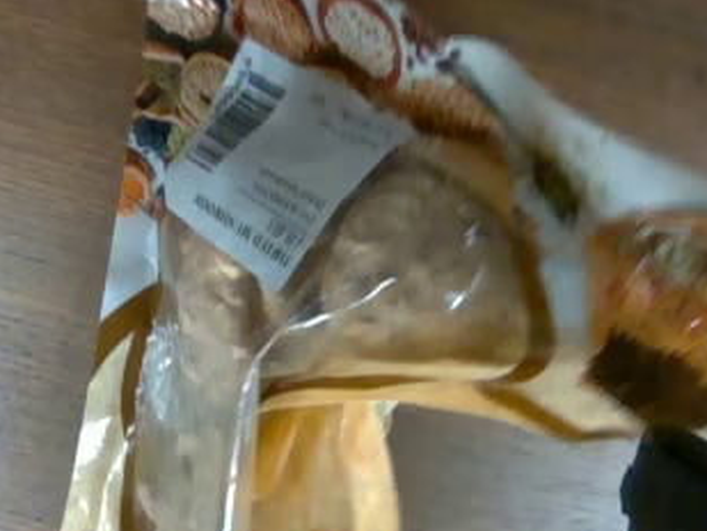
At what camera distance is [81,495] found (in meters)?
0.20

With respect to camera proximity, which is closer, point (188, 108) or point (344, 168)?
point (344, 168)

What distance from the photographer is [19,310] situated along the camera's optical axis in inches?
7.48

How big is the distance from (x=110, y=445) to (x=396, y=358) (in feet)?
0.34

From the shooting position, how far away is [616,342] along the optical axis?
0.387ft

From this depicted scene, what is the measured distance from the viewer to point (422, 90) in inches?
5.07

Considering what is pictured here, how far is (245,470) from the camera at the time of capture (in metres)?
0.14

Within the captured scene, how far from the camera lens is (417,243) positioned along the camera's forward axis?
122 mm

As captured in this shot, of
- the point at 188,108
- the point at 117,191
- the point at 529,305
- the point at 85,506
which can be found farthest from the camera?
the point at 85,506

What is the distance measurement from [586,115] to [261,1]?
7.9 cm

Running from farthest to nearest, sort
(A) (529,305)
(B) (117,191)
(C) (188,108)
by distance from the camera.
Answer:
(B) (117,191) > (C) (188,108) > (A) (529,305)

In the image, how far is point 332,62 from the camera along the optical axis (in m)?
0.14

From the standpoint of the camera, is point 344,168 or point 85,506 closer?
point 344,168

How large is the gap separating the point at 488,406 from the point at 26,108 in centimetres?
12.6

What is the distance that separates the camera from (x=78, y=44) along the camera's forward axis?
16.6cm

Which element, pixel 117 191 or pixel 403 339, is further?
pixel 117 191

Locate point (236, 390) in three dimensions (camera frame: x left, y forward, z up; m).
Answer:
(0.022, 0.141, -0.024)

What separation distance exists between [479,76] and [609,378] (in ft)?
0.17

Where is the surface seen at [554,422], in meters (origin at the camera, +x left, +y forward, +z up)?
(-0.032, 0.129, -0.025)

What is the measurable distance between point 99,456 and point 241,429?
7.5 cm

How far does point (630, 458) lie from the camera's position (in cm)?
20.6

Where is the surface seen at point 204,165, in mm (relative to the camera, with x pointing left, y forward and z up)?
(30, 146, 20)
